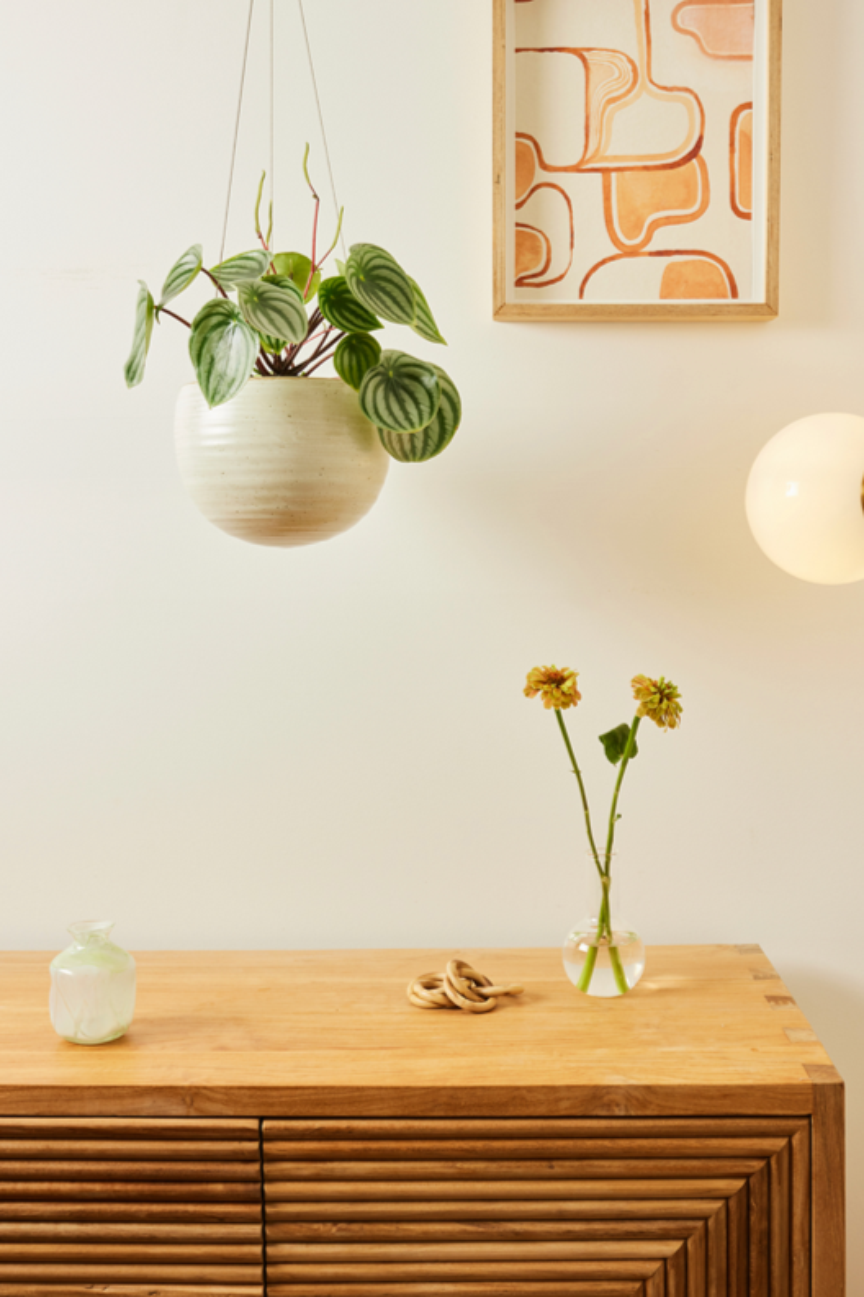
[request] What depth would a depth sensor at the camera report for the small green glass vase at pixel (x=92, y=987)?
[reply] Its depth is about 1.24m.
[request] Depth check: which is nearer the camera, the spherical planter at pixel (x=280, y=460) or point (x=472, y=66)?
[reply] The spherical planter at pixel (x=280, y=460) is closer.
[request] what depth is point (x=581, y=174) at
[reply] It's roughly 1.47m from the lens.
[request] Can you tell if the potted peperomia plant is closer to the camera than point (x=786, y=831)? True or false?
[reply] True.
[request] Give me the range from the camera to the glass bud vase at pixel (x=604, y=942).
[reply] Its depth is about 1.33m.
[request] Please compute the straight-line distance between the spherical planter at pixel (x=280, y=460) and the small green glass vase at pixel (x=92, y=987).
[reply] Close to 0.49m.
